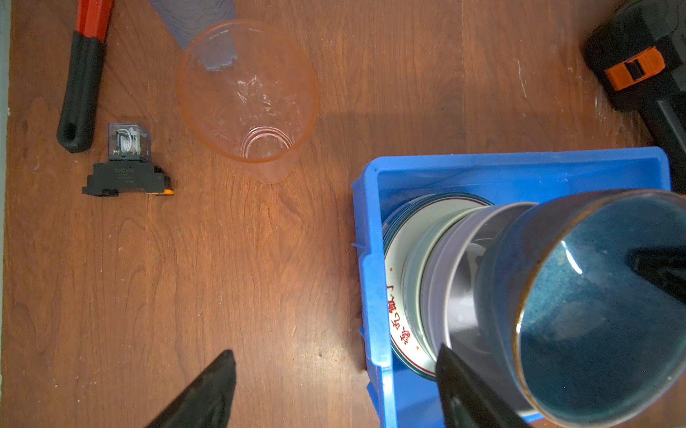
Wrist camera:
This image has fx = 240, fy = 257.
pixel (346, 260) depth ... 29.9 cm
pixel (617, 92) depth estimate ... 37.6 cm
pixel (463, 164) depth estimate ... 22.2 cm
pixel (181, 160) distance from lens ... 26.8 cm
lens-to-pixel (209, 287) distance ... 27.0 cm
